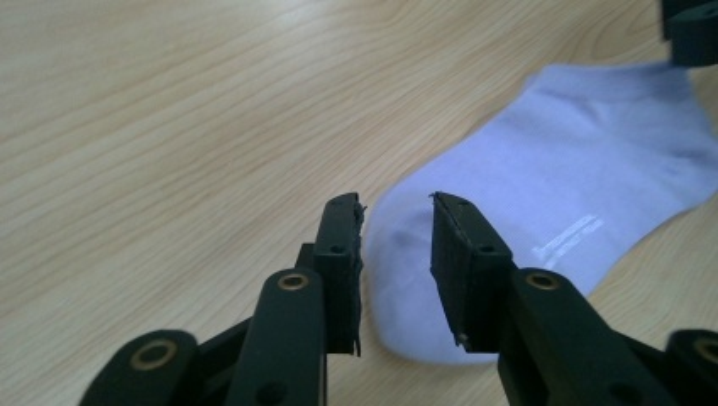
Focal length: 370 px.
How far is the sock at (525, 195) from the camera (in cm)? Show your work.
True size ≈ 8.3 cm
Edge pixels: (476, 132), (595, 284)
Apparent size = √((595 − 476)² + (284 − 132)²) = 193 px
Distance = focal length × true size ÷ apparent size = 370 × 8.3 ÷ 193 = 15.9 cm
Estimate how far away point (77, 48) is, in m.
0.182
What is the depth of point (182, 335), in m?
0.060
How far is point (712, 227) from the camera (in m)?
0.167
